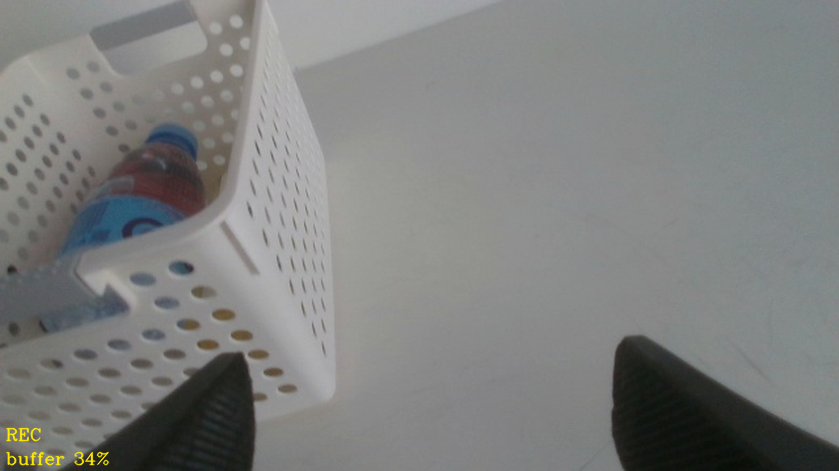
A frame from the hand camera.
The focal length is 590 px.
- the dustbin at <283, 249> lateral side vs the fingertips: left
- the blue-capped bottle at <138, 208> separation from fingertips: 25.0 centimeters
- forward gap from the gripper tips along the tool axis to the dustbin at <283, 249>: 15.4 centimeters
